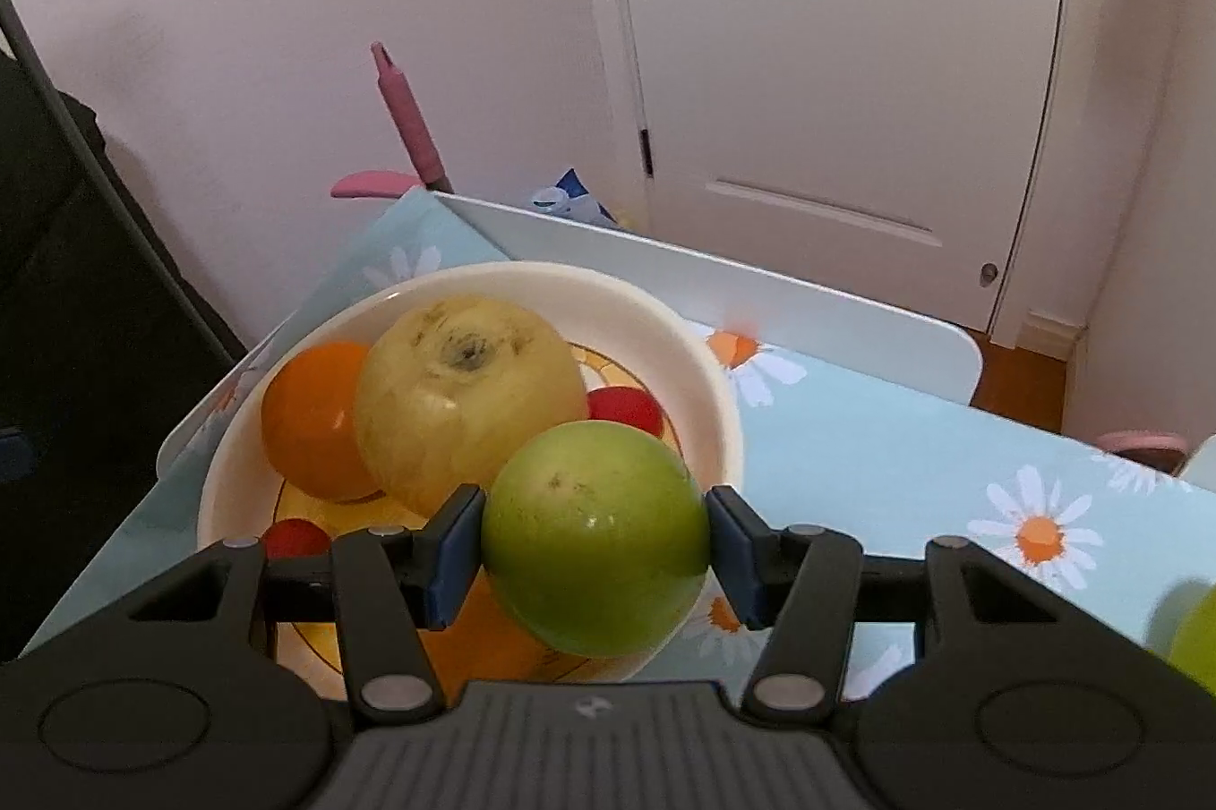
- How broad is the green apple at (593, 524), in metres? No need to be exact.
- 0.04 m.
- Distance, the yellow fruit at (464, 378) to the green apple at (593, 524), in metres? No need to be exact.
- 0.08 m.
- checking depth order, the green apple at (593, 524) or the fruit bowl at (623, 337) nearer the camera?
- The green apple.
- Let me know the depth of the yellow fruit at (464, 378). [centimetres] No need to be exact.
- 18 cm.
